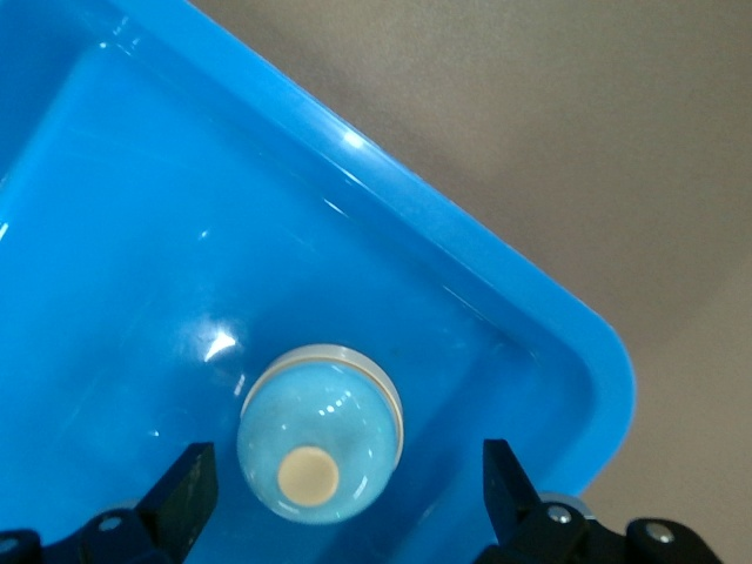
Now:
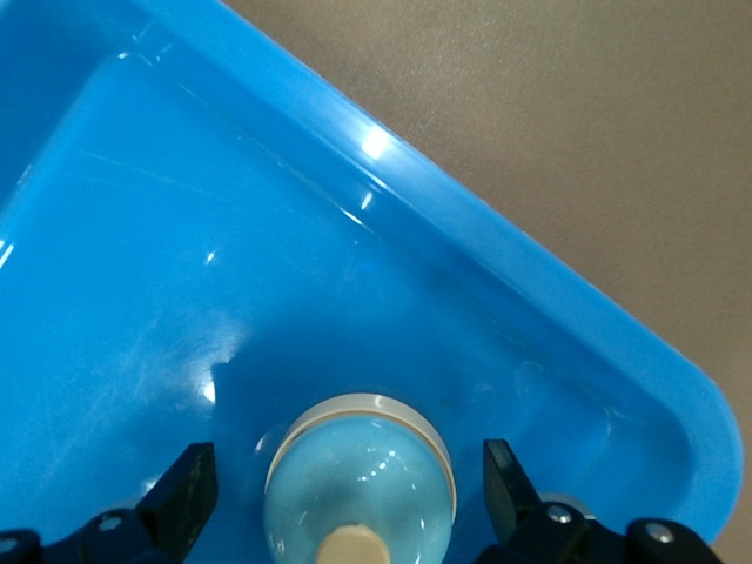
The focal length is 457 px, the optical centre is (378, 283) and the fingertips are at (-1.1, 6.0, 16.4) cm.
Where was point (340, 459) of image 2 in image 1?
[302, 396]
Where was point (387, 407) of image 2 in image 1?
[346, 355]
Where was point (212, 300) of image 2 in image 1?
[201, 266]
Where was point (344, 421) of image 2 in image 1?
[309, 366]
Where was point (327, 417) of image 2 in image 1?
[295, 362]
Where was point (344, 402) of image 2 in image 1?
[311, 350]
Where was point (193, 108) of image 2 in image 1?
[171, 95]
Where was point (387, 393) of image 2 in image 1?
[346, 344]
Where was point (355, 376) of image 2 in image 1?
[322, 330]
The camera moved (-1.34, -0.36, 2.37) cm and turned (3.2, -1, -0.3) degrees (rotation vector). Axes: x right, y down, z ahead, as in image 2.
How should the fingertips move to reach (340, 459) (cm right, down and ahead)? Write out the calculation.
Match in image 1: (302, 396)
Lens distortion: small
Corrected for the turn = (302, 396) rotated by (-3.2, 1, 0.3) degrees = (308, 423)
Disparity in y = 423 - 459 = -36 px
Pixels from centre = 423 - 283 = 140 px
Depth = (focal length * move down - pixels from centre * move ahead) / disparity = (457 * (-0.36) - 140 * 2.37) / (-36) = (-164.52 - 331.8) / (-36) = -496.32 / (-36) = 13.8 cm
Right of the camera = (x - centre x) * depth / focal length = (340 - 378) * 13.8 / 457 = -1.1 cm
Down from the camera = (y - centre y) * depth / focal length = (459 - 283) * 13.8 / 457 = 5.3 cm
Offset = (right, down, depth) - fingertips = (-1.1, 5.3, 13.8) - (-1.1, 6.0, 16.4) = (0.0, -0.7, -2.6) cm
Between the fingers? yes
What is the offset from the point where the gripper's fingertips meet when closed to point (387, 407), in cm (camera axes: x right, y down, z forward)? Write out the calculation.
Match in image 1: (346, 355)
Lens distortion: small
Corrected for the turn = (346, 355) rotated by (-3.2, 1, 0.3) degrees = (353, 381)
Disparity in x = 353 - 387 = -34 px
Pixels from centre = 353 - 378 = -25 px
Depth = (focal length * move right - pixels from centre * move ahead) / disparity = (457 * (-1.34) - (-25) * 2.37) / (-34) = (-612.38 - (-59.25)) / (-34) = -553.13 / (-34) = 16.3 cm
Right of the camera = (x - centre x) * depth / focal length = (387 - 378) * 16.3 / 457 = 0.3 cm
Down from the camera = (y - centre y) * depth / focal length = (407 - 283) * 16.3 / 457 = 4.4 cm
Offset = (right, down, depth) - fingertips = (0.3, 4.4, 16.3) - (-1.1, 6.0, 16.4) = (1.4, -1.6, -0.1) cm
Between the fingers? maybe
